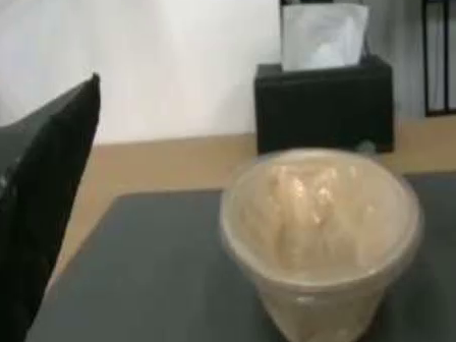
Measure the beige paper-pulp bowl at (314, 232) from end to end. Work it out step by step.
Actual size ≈ 16.0 cm
Endpoints: (263, 309), (366, 155)
Apparent size = √((366 - 263)² + (309 - 155)²) = 185 px
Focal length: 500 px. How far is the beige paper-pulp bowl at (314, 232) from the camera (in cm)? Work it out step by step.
Depth = focal length × actual size / apparent size = 500 × 16.0 / 185 = 43.2 cm
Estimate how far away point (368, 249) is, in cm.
39.1
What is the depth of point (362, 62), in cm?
73.9
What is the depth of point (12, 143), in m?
0.095
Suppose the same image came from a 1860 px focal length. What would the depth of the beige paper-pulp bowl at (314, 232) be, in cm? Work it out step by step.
Depth = focal length × actual size / apparent size = 1860 × 16.0 / 185 = 160.9 cm
